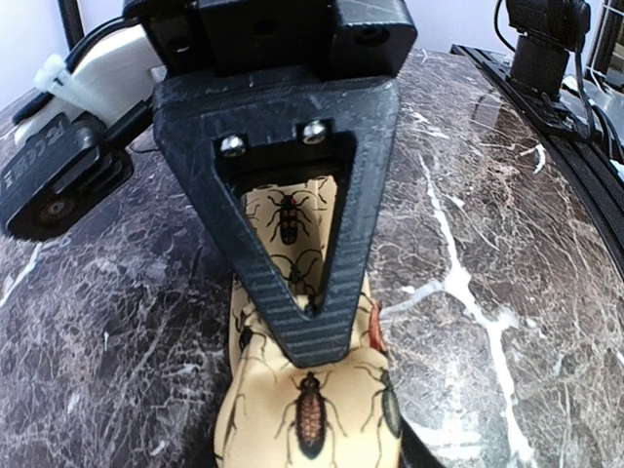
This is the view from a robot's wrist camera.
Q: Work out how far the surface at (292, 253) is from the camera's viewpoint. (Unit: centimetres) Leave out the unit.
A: 12.3
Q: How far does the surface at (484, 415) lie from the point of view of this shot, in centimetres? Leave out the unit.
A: 9.3
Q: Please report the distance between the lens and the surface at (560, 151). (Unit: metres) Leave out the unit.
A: 0.218
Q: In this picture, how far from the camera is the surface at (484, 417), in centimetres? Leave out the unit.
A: 9.2
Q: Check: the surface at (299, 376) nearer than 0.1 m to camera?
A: Yes
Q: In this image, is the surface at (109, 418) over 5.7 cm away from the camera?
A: Yes
